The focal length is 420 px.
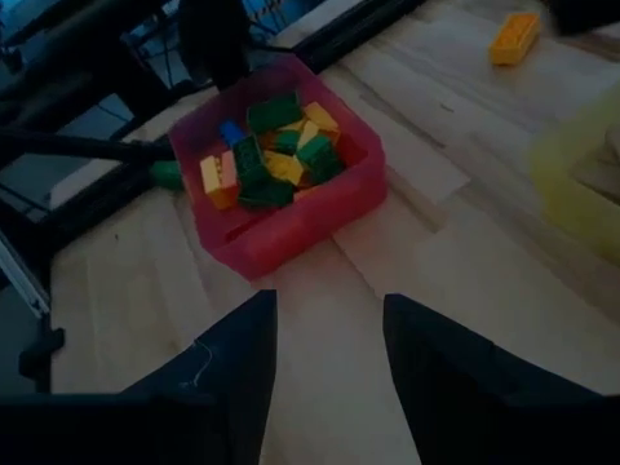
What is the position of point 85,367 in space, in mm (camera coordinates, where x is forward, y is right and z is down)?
(428, -235, 141)

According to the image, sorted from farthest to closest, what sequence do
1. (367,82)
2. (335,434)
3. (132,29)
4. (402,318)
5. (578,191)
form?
1. (132,29)
2. (367,82)
3. (335,434)
4. (578,191)
5. (402,318)

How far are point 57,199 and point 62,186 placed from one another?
3.0 centimetres

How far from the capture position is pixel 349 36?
59.6cm

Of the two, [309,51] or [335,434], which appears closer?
[335,434]

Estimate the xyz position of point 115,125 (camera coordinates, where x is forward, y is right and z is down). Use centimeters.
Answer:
(82.9, -39.1, -21.4)

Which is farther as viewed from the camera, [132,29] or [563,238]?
[132,29]

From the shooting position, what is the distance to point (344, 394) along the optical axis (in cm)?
31.5

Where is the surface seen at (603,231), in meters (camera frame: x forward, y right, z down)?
(0.283, 0.194, 0.000)

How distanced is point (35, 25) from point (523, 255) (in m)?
0.960

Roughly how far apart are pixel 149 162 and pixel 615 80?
531mm

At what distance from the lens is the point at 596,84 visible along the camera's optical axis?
401 mm

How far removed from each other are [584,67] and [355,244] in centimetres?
28.6

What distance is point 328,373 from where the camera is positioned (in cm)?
32.9

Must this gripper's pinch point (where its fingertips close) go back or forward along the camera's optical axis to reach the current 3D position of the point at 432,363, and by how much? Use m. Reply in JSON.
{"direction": "back", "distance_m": 0.032}

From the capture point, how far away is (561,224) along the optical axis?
32.5 cm

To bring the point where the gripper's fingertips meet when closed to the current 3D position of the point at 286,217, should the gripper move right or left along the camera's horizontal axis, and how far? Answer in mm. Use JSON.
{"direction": "left", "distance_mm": 28}

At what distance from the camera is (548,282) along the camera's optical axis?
31.0 centimetres

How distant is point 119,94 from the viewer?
33.65 inches

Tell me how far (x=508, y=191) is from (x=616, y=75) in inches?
6.41

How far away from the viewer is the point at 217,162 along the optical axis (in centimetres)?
49.7

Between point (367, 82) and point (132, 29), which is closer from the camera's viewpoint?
point (367, 82)

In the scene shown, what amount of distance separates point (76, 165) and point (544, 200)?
2.340ft

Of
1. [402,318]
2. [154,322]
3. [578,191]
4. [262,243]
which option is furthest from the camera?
[154,322]

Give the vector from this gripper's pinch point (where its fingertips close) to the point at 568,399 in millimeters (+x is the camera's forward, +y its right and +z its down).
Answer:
(-53, 27, 3)

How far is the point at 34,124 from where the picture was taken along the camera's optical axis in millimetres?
801

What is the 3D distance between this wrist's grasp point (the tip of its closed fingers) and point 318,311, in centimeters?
26.1
